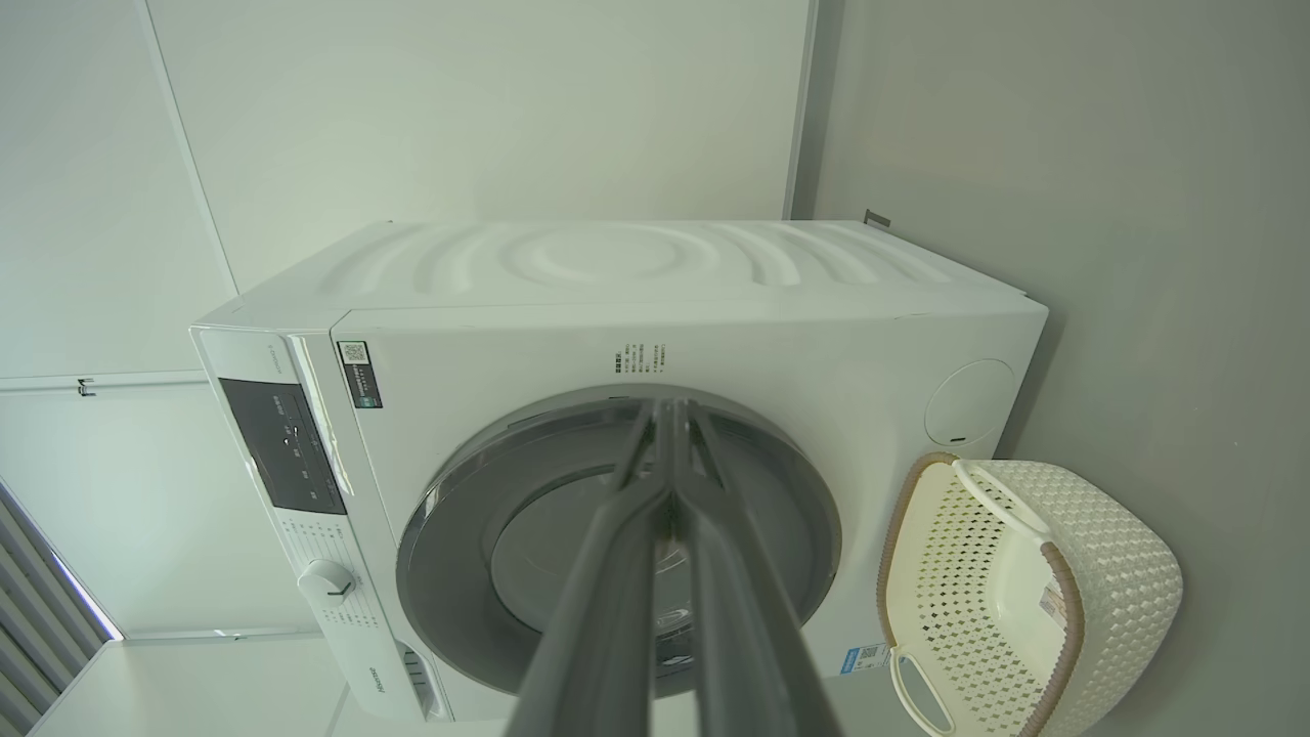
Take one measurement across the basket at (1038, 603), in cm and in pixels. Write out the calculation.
Real size ≈ 28.1 cm
Opposite edges: (879, 588), (1173, 616)
Size in pixels = √((1173 - 879)² + (616 - 588)²) = 295 px
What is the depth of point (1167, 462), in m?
0.416
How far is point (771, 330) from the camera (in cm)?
45.9
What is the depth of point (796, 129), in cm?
95.2
